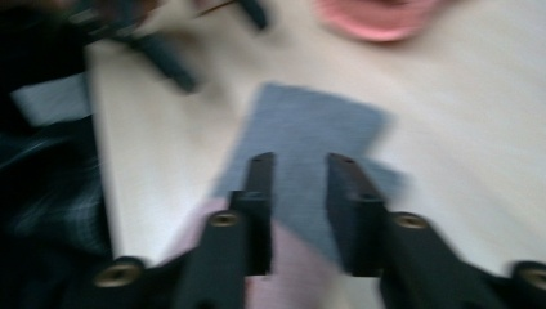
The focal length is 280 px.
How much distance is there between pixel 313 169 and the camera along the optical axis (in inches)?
6.62

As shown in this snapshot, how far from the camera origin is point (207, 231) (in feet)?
0.214

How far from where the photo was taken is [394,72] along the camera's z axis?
0.204 m

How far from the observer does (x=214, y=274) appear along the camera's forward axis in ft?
0.171

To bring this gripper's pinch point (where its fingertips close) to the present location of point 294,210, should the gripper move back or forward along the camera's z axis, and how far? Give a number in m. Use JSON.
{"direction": "forward", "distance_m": 0.042}

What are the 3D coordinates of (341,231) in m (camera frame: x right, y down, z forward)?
(0.020, 0.023, 0.083)

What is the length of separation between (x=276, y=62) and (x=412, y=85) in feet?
0.348

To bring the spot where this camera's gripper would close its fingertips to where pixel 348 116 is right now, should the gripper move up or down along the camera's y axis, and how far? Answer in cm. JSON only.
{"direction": "up", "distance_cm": 3.2}

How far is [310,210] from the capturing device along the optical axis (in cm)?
15.3

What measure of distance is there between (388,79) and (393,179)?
0.084 meters

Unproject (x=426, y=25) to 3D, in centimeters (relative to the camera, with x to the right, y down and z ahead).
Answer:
(12.6, -10.5, 22.6)

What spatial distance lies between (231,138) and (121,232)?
0.092 metres

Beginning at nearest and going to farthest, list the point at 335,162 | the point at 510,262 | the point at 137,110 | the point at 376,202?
1. the point at 376,202
2. the point at 335,162
3. the point at 510,262
4. the point at 137,110

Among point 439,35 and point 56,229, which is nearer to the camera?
point 439,35

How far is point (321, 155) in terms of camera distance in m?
0.174

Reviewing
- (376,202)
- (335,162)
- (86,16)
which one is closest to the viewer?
(376,202)

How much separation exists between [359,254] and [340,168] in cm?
2.7

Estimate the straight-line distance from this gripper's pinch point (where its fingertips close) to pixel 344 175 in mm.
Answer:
30

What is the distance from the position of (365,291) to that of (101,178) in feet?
0.881

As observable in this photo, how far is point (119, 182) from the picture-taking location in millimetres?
195

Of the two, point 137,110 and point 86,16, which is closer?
point 86,16

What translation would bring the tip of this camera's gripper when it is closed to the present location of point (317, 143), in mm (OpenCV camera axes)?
(20, -13, 66)

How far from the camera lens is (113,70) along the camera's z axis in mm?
271

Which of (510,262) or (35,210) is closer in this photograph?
(510,262)

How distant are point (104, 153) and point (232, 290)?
0.205 metres

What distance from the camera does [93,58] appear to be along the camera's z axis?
0.289m

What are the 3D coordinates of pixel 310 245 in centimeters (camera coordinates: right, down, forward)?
(2.0, 4.7, 14.5)
